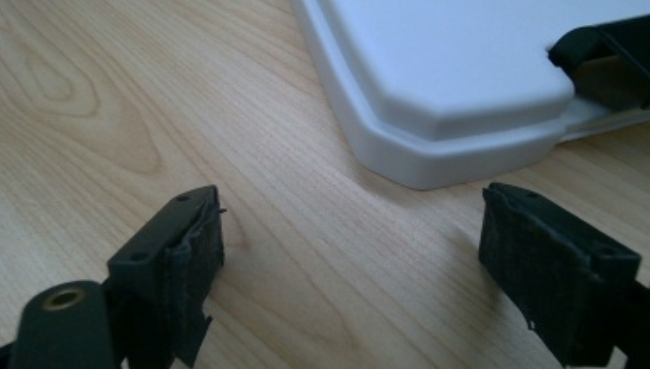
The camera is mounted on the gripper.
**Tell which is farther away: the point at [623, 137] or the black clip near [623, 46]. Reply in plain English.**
Out of the point at [623, 137] and the black clip near [623, 46], the one further from the camera is the point at [623, 137].

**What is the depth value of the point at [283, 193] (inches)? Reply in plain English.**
The estimated depth of the point at [283, 193] from the camera is 4.5 inches.

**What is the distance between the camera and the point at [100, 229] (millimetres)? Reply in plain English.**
The camera sees the point at [100, 229] at a depth of 108 millimetres.

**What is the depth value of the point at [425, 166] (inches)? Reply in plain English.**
Looking through the camera, the point at [425, 166] is about 4.1 inches away.

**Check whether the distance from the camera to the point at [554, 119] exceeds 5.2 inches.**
nope

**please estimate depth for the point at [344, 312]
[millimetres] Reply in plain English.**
The distance from the camera to the point at [344, 312] is 98 millimetres.

